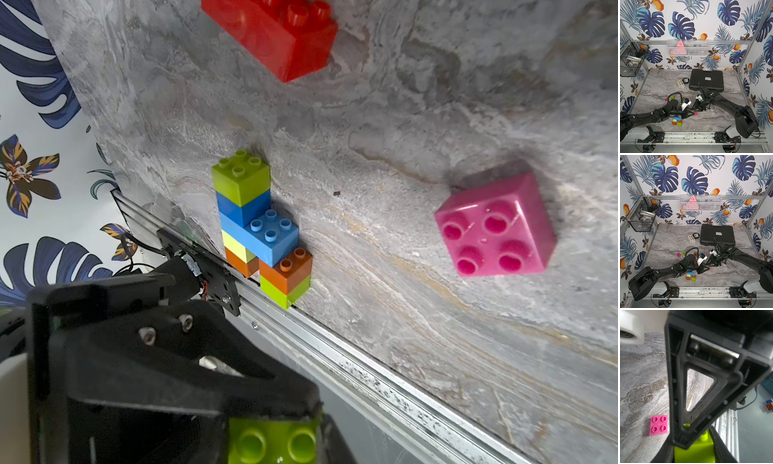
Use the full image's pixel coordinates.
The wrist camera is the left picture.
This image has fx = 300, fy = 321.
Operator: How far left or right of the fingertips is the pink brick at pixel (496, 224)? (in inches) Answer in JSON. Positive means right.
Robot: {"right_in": 3.3}
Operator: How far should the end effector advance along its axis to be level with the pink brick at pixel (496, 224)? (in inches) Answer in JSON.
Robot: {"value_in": 1.9}
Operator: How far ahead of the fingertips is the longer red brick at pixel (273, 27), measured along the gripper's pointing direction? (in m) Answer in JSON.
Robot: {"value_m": 0.097}
